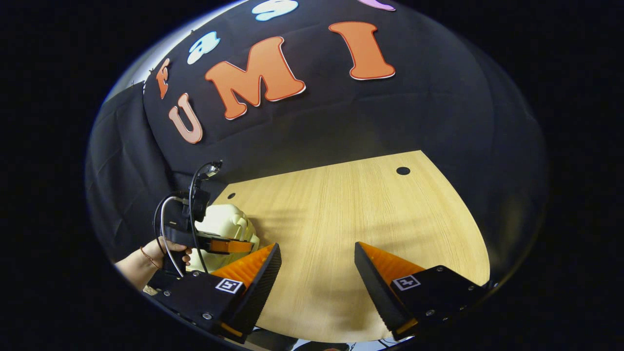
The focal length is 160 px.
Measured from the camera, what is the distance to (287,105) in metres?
0.51

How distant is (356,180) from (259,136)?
44.5cm

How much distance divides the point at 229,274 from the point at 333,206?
425 millimetres

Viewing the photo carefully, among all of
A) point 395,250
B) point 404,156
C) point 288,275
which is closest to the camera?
point 395,250

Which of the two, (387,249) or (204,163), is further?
(204,163)

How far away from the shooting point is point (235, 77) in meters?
0.42

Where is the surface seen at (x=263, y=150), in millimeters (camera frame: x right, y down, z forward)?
(-224, -153, 680)

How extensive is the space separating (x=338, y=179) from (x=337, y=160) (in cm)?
12.2

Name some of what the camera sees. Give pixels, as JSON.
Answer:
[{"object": "suitcase", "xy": [224, 222]}]

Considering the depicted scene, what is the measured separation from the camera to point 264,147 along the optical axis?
66.8cm

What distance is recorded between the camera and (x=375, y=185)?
19.63 inches

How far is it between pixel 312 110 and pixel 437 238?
59.1 cm

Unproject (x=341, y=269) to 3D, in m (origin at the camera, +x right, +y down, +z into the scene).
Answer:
(0.066, 0.229, 0.295)

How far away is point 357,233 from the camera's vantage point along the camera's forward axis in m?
0.37

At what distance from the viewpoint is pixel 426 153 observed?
1.852 ft

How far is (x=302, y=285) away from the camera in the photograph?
0.932 ft

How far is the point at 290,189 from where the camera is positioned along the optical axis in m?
0.65

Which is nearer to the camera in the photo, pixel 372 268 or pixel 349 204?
pixel 372 268
